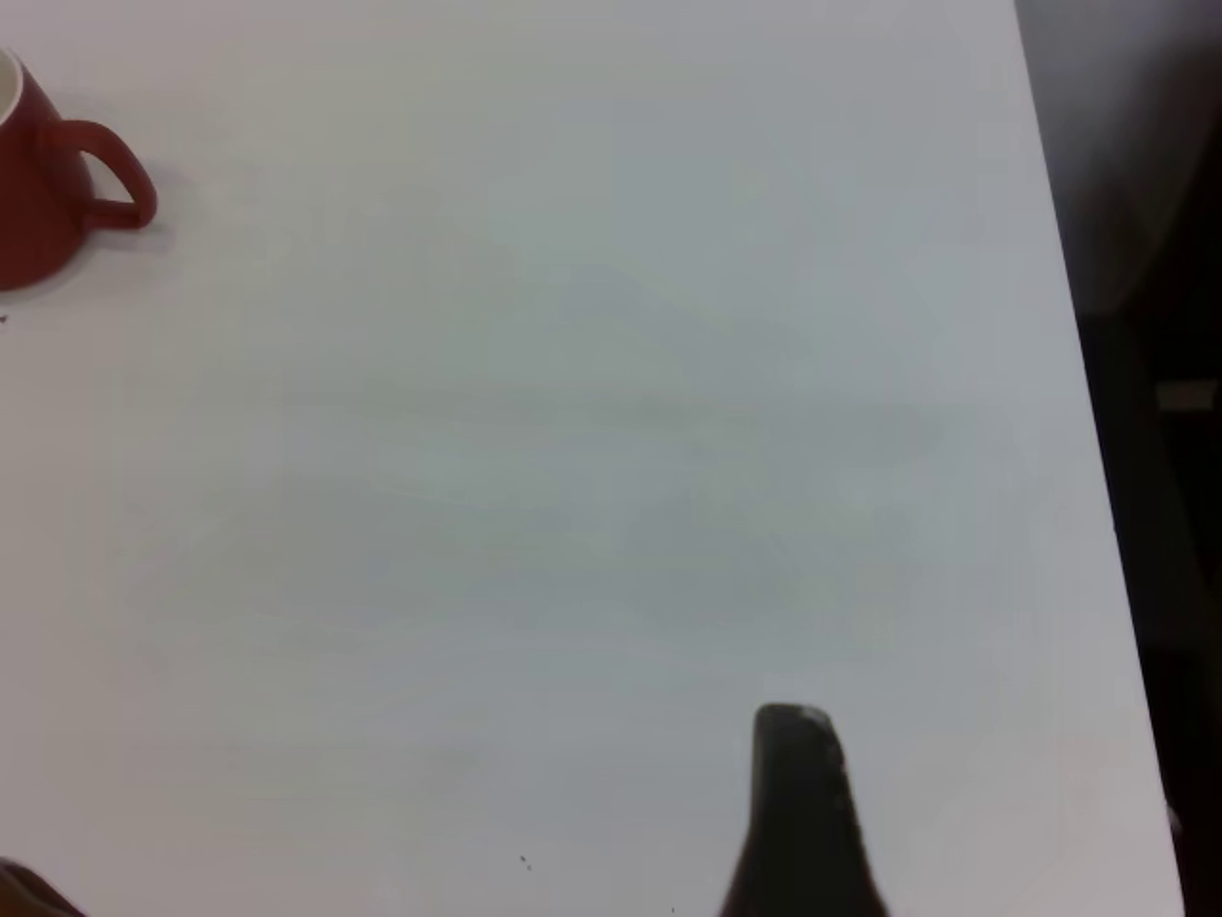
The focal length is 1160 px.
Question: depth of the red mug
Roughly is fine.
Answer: approx. 21 inches

